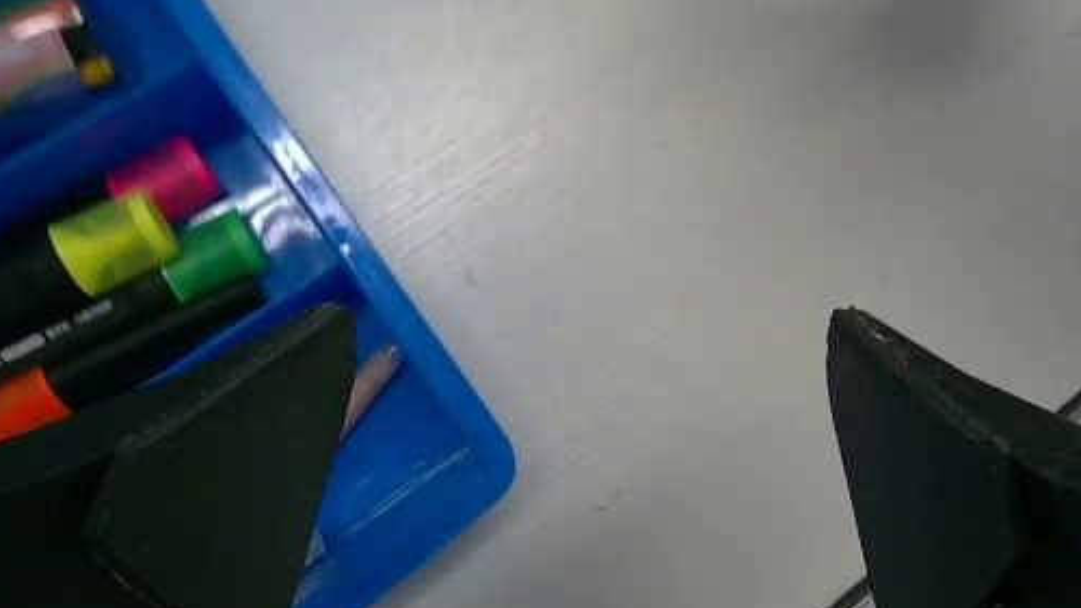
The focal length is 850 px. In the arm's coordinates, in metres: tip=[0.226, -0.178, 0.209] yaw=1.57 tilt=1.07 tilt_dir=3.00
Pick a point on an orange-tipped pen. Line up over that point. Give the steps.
Orange-tipped pen: pixel (7, 405)
Going straight down, the gripper lands at: (479, 352)
Gap right in the image ≈ -0.160 m
Gap up in the image ≈ -0.021 m
Image right, in the arm's axes = (cos(yaw), sin(yaw)) = (cos(1.57), sin(1.57)) = (0.001, 1.000)
Image up, in the arm's axes = (-sin(yaw), cos(yaw)) = (-1.000, 0.001)
Move = gap right × image right + gap up × image up = -0.160 × (0.001, 1.000) + (-0.021) × (-1.000, 0.001) = (0.021, -0.160) m
Target = tip + move = (0.226, -0.178) + (0.021, -0.160) = (0.247, -0.338) m
Distance to move = √(0.021² + (-0.160)²) = 0.161 m
Lined up before moving (within 0.02 m)? 0.161 ≥ 0.02, so no
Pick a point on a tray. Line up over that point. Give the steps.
Tray: pixel (420, 451)
Going straight down, the gripper lands at: (479, 352)
Gap right in the image ≈ -0.022 m
Gap up in the image ≈ -0.039 m
Image right, in the arm's axes = (cos(yaw), sin(yaw)) = (cos(1.57), sin(1.57)) = (0.001, 1.000)
Image up, in the arm's axes = (-sin(yaw), cos(yaw)) = (-1.000, 0.001)
Move = gap right × image right + gap up × image up = -0.022 × (0.001, 1.000) + (-0.039) × (-1.000, 0.001) = (0.039, -0.022) m
Target = tip + move = (0.226, -0.178) + (0.039, -0.022) = (0.265, -0.200) m
Distance to move = √(0.039² + (-0.022)²) = 0.045 m
Lined up before moving (within 0.02 m)? 0.045 ≥ 0.02, so no
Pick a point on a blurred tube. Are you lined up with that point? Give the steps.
Blurred tube: pixel (18, 61)
Going straight down, the gripper lands at: (479, 352)
Gap right in the image ≈ -0.160 m
Gap up in the image ≈ 0.093 m
Image right, in the arm's axes = (cos(yaw), sin(yaw)) = (cos(1.57), sin(1.57)) = (0.001, 1.000)
Image up, in the arm's axes = (-sin(yaw), cos(yaw)) = (-1.000, 0.001)
Move = gap right × image right + gap up × image up = -0.160 × (0.001, 1.000) + 0.093 × (-1.000, 0.001) = (-0.093, -0.160) m
Target = tip + move = (0.226, -0.178) + (-0.093, -0.160) = (0.133, -0.338) m
Distance to move = √((-0.093)² + (-0.160)²) = 0.185 m
Lined up (within 0.02 m)? 0.185 ≥ 0.02, so no
